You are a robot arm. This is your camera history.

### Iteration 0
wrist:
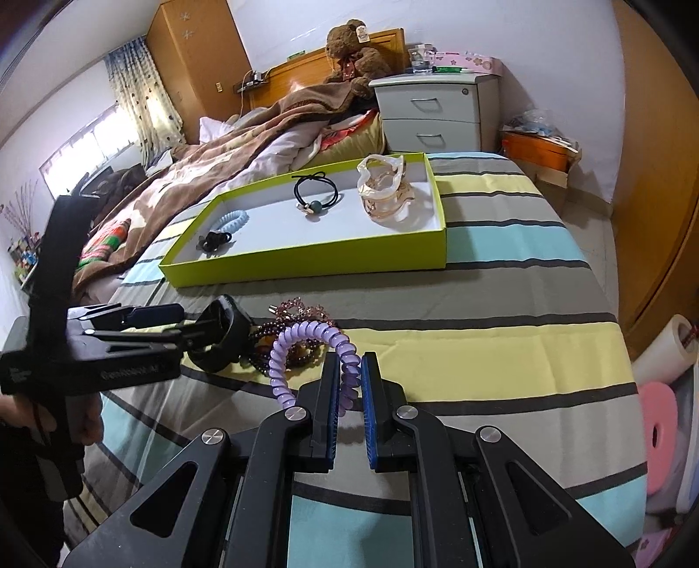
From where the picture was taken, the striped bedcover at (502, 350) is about 13.0 centimetres away.
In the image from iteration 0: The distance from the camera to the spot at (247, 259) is 20.2 centimetres.

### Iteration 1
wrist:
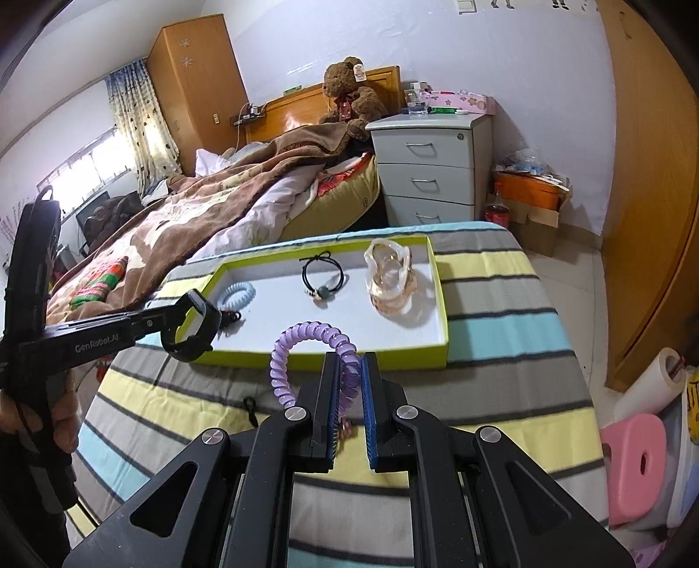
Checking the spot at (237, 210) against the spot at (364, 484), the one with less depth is the spot at (364, 484).
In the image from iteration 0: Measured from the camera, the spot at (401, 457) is 6.2 centimetres away.
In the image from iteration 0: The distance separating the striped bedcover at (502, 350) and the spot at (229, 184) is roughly 70.0 centimetres.
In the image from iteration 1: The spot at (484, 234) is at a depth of 32.1 centimetres.
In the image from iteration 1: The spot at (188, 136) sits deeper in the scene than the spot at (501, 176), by 81.4 centimetres.
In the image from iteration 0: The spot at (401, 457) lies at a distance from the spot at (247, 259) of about 18.2 centimetres.
